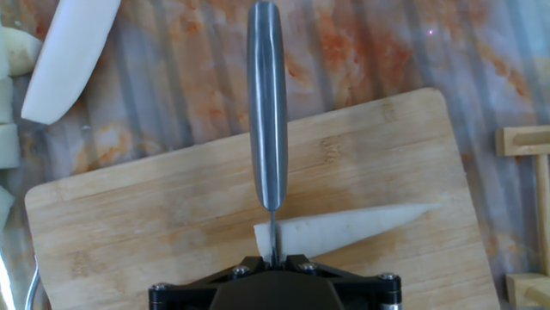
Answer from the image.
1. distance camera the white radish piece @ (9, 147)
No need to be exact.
It's roughly 12 inches from the lens.
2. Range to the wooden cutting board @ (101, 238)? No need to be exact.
The camera is 12 inches from the wooden cutting board @ (101, 238).
